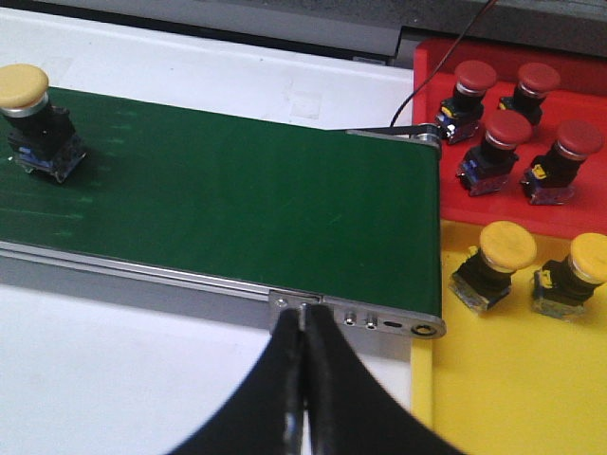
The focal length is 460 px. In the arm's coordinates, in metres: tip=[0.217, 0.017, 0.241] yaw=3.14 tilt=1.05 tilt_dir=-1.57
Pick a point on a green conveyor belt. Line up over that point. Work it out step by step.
Green conveyor belt: pixel (272, 204)
Going straight down, the gripper lands: below the picture
Error right in the picture ~ -0.024 m
Error up in the picture ~ 0.172 m
Picture right, in the arm's axes = (cos(yaw), sin(yaw)) = (cos(3.14), sin(3.14)) = (-1.000, 0.002)
Picture up, in the arm's axes = (-sin(yaw), cos(yaw)) = (-0.002, -1.000)
Move = error right * picture right + error up * picture up = -0.024 * (-1.000, 0.002) + 0.172 * (-0.002, -1.000) = (0.024, -0.172) m
Goal = tip + move = (0.217, 0.017) + (0.024, -0.172) = (0.241, -0.155) m
Distance to move = sqrt(0.024**2 + (-0.172)**2) = 0.174 m
Lined up to begin with (within 0.02 m)? 0.174 >= 0.02, so no
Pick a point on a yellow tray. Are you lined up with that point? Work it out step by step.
Yellow tray: pixel (513, 381)
Going straight down, the gripper lands: below the picture
Error right in the picture ~ 0.142 m
Error up in the picture ~ 0.068 m
Picture right, in the arm's axes = (cos(yaw), sin(yaw)) = (cos(3.14), sin(3.14)) = (-1.000, 0.002)
Picture up, in the arm's axes = (-sin(yaw), cos(yaw)) = (-0.002, -1.000)
Move = error right * picture right + error up * picture up = 0.142 * (-1.000, 0.002) + 0.068 * (-0.002, -1.000) = (-0.142, -0.068) m
Goal = tip + move = (0.217, 0.017) + (-0.142, -0.068) = (0.075, -0.051) m
Distance to move = sqrt((-0.142)**2 + (-0.068)**2) = 0.157 m
Lined up (within 0.02 m)? 0.157 >= 0.02, so no
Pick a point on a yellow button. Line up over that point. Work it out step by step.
Yellow button: pixel (24, 82)
Going straight down, the gripper lands: below the picture
Error right in the picture ~ -0.173 m
Error up in the picture ~ 0.208 m
Picture right, in the arm's axes = (cos(yaw), sin(yaw)) = (cos(3.14), sin(3.14)) = (-1.000, 0.002)
Picture up, in the arm's axes = (-sin(yaw), cos(yaw)) = (-0.002, -1.000)
Move = error right * picture right + error up * picture up = -0.173 * (-1.000, 0.002) + 0.208 * (-0.002, -1.000) = (0.173, -0.208) m
Goal = tip + move = (0.217, 0.017) + (0.173, -0.208) = (0.390, -0.191) m
Distance to move = sqrt(0.173**2 + (-0.208)**2) = 0.271 m
Lined up to begin with (within 0.02 m)? 0.271 >= 0.02, so no
